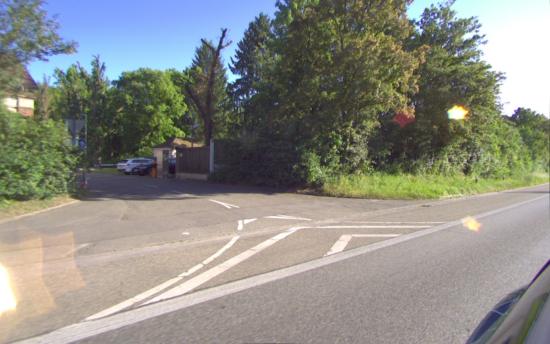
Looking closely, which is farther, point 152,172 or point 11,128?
point 152,172

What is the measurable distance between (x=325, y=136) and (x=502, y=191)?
15932 millimetres

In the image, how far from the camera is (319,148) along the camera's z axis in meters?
15.6

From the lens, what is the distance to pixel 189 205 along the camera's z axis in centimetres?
982

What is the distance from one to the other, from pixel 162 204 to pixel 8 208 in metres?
3.96

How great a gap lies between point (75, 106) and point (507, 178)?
222 feet

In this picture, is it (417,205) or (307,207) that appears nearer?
(307,207)

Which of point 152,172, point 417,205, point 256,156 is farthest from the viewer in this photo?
point 152,172

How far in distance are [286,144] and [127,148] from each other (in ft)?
227

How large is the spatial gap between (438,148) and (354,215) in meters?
18.9

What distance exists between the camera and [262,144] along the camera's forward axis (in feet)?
46.6

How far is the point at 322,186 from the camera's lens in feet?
48.1

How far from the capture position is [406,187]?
17.4 meters

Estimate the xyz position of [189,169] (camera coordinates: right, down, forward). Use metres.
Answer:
(-5.44, 0.06, 18.99)

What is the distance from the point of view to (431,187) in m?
16.6

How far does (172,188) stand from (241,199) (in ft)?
14.5

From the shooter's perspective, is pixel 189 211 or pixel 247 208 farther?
pixel 247 208

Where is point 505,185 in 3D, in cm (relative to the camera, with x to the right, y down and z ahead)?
(2011, 138, 2442)

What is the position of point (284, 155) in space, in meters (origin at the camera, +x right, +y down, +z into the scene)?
(0.62, -0.64, 13.85)

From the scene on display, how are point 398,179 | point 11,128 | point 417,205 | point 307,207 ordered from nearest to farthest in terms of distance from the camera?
point 11,128
point 307,207
point 417,205
point 398,179

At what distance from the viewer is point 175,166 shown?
1996 centimetres

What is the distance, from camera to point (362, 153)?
16417 mm

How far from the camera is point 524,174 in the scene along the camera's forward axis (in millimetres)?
31365
